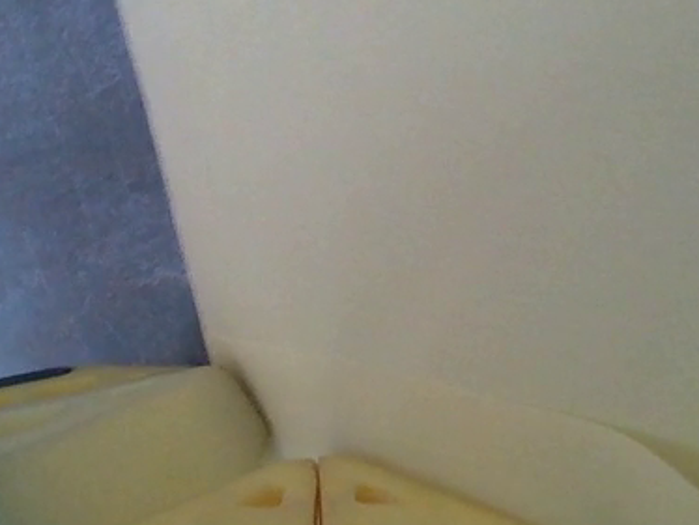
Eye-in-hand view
Q1. What's the range from the camera to the spot at pixel (x=25, y=277)?
A1. 17.5 cm

Q2. Which lies at the greater depth: the spot at pixel (x=399, y=479) or the spot at pixel (x=21, y=137)?
A2. the spot at pixel (x=21, y=137)

Q3. Estimate the distance between the camera and the spot at pixel (x=434, y=150).
A3. 7.0 cm

Q4. Estimate how far from the lens the spot at pixel (x=464, y=243) is.
A4. 7.0 cm

Q5. distance camera the spot at pixel (x=645, y=520)
A5. 6.5 cm

Q6. Camera-to-spot at pixel (x=25, y=30) range?
A6. 13.4 cm

